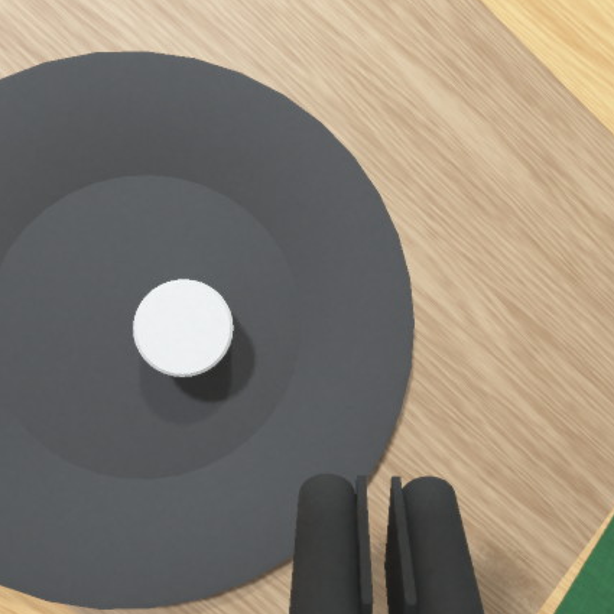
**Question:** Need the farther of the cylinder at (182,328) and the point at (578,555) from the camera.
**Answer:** point at (578,555)

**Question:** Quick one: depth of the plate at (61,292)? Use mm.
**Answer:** 261

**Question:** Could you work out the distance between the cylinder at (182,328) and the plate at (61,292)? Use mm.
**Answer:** 63

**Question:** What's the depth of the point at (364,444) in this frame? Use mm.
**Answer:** 269

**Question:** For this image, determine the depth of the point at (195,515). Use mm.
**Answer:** 264

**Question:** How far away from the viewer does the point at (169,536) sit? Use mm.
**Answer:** 262

